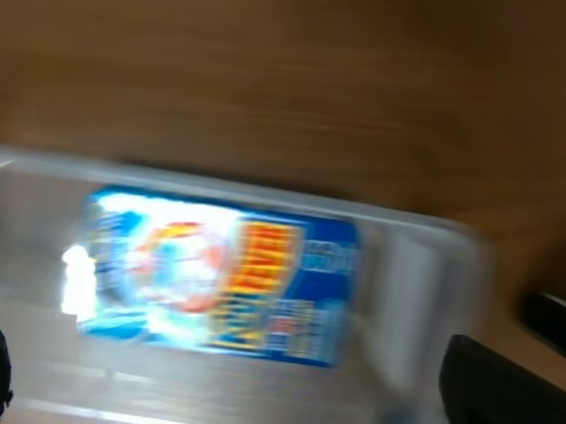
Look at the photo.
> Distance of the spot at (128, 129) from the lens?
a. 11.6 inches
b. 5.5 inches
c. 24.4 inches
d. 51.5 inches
a
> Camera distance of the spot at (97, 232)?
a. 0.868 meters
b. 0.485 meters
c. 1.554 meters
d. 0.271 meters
d
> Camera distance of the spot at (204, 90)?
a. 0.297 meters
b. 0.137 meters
a
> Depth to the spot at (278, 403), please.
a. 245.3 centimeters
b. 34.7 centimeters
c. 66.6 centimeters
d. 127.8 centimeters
b
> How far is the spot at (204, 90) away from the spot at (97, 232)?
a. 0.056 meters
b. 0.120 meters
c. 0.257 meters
b
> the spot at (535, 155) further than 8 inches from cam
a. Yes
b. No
a
